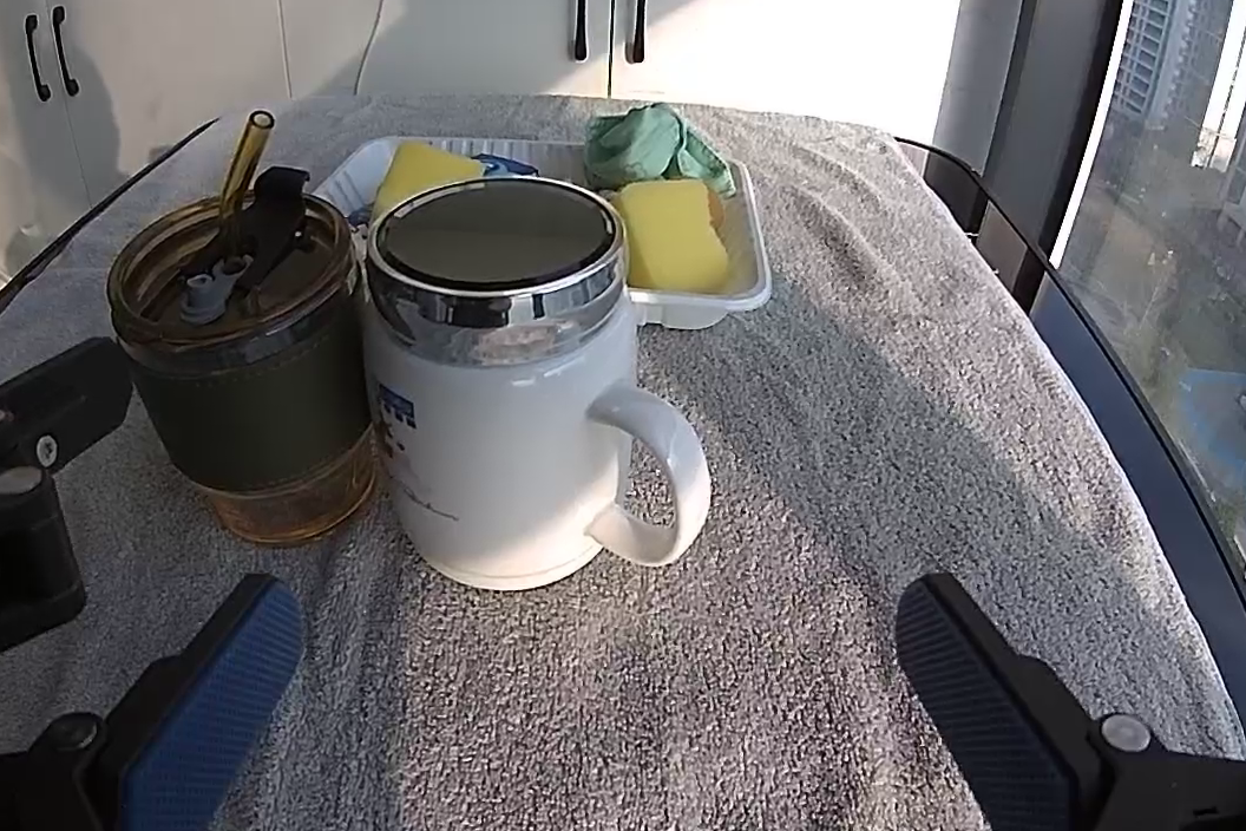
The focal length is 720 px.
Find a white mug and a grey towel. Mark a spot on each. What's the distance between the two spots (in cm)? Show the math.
White mug: pixel (511, 412), depth ~ 19.8 cm
Grey towel: pixel (623, 823), depth ~ 18.2 cm
Difference across the image ~ 12.5 cm
Depth difference = 19.8 - 18.2 = 1.6 cm
Distance = sqrt(difference across the image**2 + depth difference**2) = sqrt(12.5**2 + 1.6**2) = 12.6 cm
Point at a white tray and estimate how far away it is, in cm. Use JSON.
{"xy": [354, 183], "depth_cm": 46.4}
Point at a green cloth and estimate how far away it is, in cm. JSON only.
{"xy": [642, 146], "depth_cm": 41.1}
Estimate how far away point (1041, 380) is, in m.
0.350
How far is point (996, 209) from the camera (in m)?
0.552
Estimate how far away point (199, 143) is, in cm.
59.9
